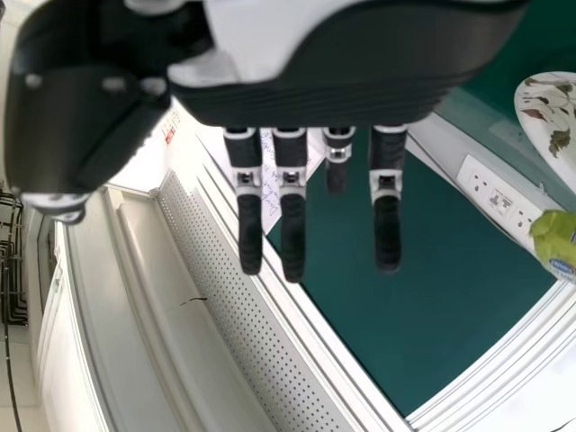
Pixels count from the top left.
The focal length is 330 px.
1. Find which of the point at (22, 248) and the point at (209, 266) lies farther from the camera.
point at (22, 248)
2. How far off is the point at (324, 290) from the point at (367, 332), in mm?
152
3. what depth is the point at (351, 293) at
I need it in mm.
771
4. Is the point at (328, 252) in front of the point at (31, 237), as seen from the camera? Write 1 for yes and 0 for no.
1
